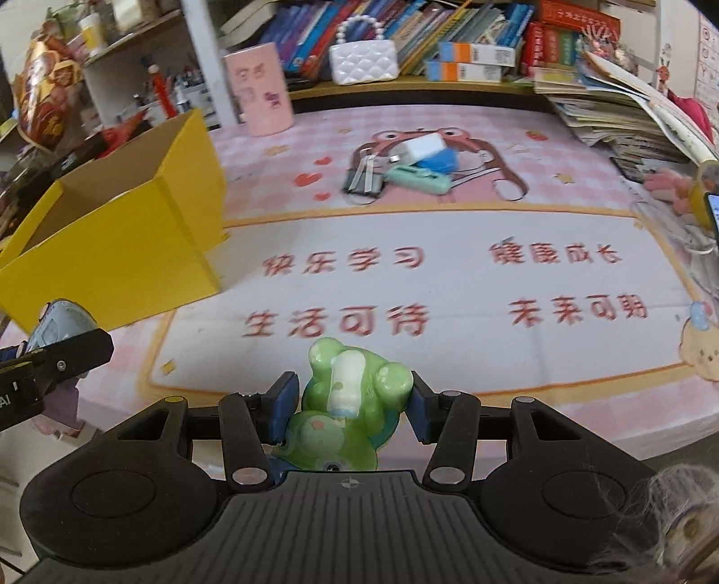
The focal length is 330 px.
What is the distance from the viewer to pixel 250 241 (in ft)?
1.059

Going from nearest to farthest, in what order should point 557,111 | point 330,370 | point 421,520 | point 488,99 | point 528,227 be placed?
1. point 421,520
2. point 330,370
3. point 528,227
4. point 557,111
5. point 488,99

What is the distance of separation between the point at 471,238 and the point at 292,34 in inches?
23.30

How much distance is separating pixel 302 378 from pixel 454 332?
108 millimetres

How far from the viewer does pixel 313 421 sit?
106 millimetres

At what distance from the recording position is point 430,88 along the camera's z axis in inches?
21.05

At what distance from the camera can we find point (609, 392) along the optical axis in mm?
171

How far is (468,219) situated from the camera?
0.987ft

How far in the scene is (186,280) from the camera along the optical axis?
25.8 centimetres

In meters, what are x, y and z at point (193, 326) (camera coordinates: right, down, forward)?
(-0.128, 0.023, 0.261)

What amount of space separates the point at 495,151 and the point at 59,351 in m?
0.491

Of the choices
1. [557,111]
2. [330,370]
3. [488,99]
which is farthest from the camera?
[488,99]

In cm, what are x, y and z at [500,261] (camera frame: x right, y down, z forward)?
(12.9, -3.1, 26.0)

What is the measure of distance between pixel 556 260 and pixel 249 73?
50.6cm

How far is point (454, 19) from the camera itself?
463mm

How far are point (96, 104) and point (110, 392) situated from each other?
0.863 meters

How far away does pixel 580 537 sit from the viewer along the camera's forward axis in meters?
0.034

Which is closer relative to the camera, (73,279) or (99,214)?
(99,214)

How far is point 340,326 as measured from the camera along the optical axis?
0.792 ft

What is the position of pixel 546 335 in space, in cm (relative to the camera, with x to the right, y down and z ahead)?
(14.3, 2.6, 20.9)

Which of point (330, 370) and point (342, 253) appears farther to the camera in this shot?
point (342, 253)

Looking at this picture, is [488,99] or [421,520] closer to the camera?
[421,520]

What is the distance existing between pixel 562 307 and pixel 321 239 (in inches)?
8.53
